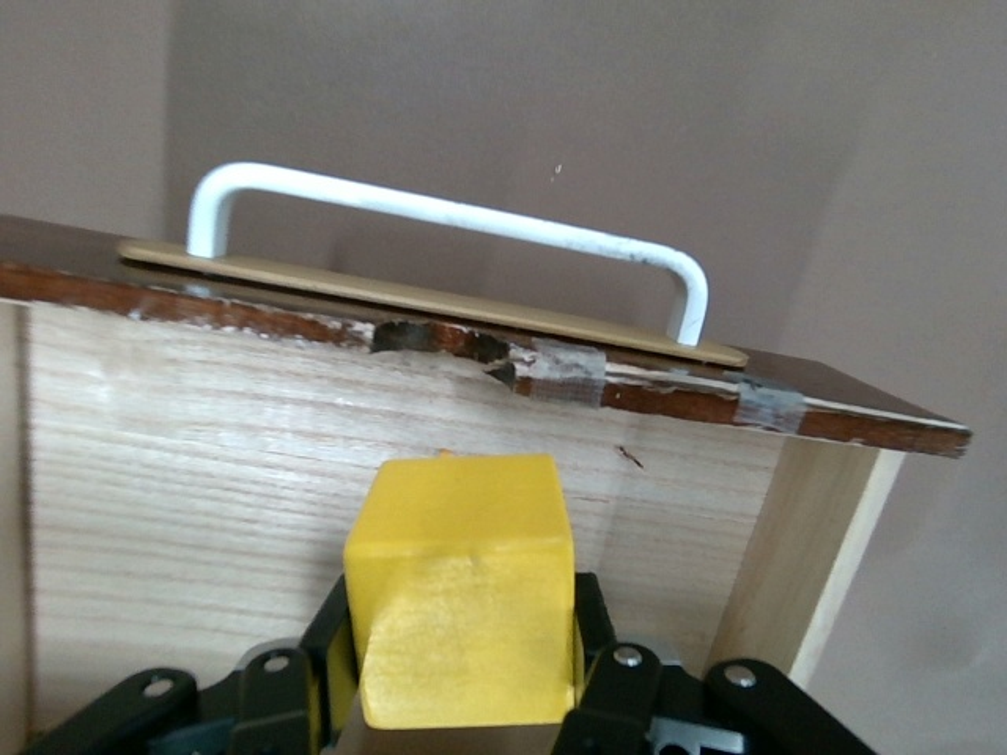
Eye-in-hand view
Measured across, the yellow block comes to 2.0 inches.
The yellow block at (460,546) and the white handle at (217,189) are 5.0 inches apart.
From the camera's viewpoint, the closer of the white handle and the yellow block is the yellow block.
